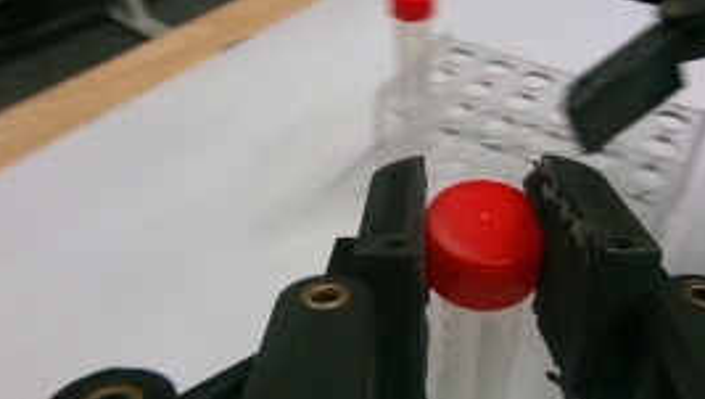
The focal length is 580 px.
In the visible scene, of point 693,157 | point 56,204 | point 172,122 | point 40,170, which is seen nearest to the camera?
point 693,157

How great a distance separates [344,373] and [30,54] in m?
1.951

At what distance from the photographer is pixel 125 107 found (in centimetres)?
42.9

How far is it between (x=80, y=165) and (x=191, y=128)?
0.231ft

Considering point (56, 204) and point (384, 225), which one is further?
point (56, 204)

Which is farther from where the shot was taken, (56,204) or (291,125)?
(291,125)

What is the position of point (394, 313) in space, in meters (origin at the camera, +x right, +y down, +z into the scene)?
(0.006, 0.015, 0.077)

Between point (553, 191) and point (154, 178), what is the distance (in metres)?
0.323

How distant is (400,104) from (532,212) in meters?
0.208

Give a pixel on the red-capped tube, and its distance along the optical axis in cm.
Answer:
[484, 244], 8.6 cm

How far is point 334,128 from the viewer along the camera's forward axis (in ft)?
1.297

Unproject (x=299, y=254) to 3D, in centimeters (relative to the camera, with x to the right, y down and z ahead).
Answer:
(-2.7, 3.0, 31.6)

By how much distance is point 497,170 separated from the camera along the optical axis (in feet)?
0.912

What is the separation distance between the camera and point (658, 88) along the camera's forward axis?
16.7 centimetres

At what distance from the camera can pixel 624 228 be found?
0.074m

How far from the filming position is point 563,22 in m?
0.482

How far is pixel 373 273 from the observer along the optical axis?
0.248 ft

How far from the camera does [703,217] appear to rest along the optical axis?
31.0 centimetres
